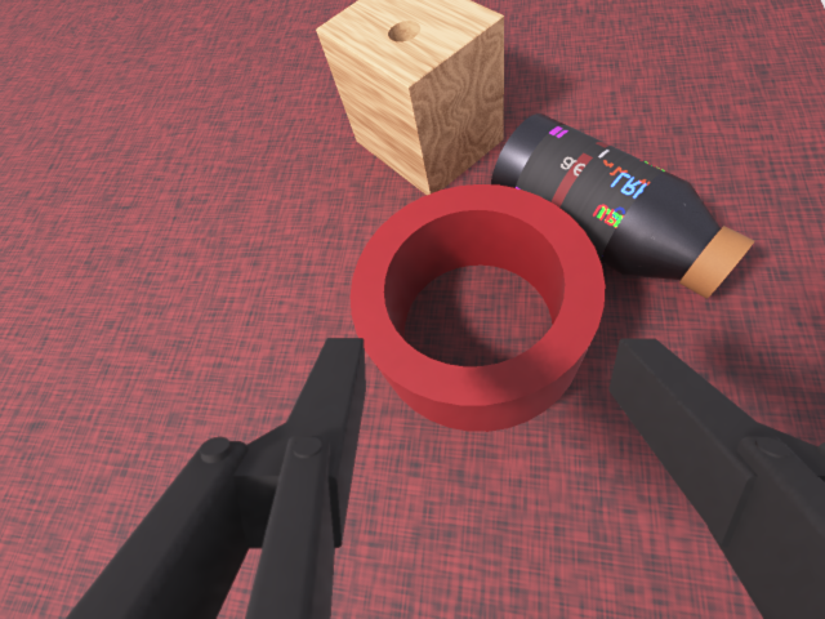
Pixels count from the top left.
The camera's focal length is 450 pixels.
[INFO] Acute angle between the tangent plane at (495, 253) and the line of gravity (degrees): 0
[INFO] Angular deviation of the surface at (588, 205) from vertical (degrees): 43
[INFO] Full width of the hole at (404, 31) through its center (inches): 0.7
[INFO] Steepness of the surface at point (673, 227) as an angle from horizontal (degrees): 37
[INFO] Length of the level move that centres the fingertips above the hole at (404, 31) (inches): 7.4
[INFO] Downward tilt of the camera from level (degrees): 62
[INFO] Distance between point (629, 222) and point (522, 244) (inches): 1.8
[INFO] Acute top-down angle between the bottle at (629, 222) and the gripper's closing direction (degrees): 45
